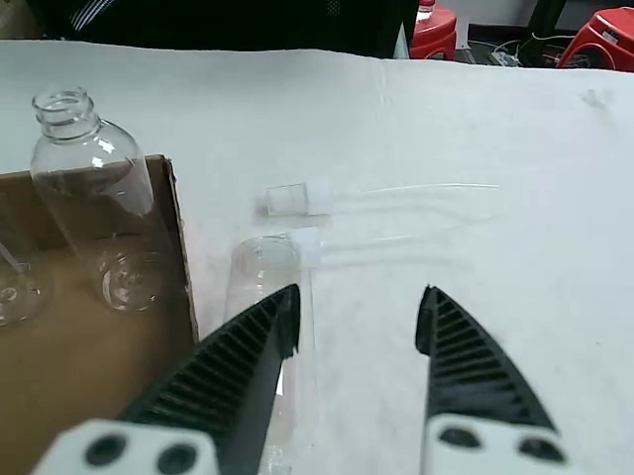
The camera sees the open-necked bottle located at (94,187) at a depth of 16.3 cm.
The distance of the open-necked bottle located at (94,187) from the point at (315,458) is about 14.1 cm.
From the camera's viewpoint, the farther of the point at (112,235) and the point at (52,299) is the point at (52,299).
